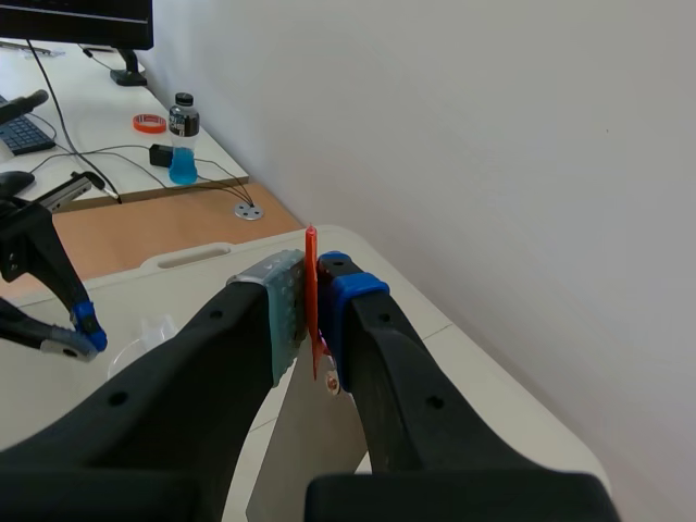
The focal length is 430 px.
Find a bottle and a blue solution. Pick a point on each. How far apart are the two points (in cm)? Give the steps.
Bottle: at (185, 120), depth ≈ 98.5 cm
Blue solution: at (182, 169), depth ≈ 108.1 cm
Offset in the image plane ≈ 10.5 cm
Depth offset = 108.1 - 98.5 = 9.6 cm
Total distance = √(offset in the image plane² + depth offset²) = √(10.5² + 9.6²) = 14.2 cm
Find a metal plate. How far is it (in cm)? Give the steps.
Position in the image: (247, 212)
Opposite edges: (234, 209), (264, 214)
Size in pixels = √((264 - 234)² + (214 - 209)²) = 30 px
Physical size ≈ 7.6 cm
Distance from the camera = focal length × physical size / size in pixels = 430 × 7.6 / 30 = 108.9 cm
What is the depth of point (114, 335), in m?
0.47
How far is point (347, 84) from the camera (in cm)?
84.6
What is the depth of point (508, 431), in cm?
50.0
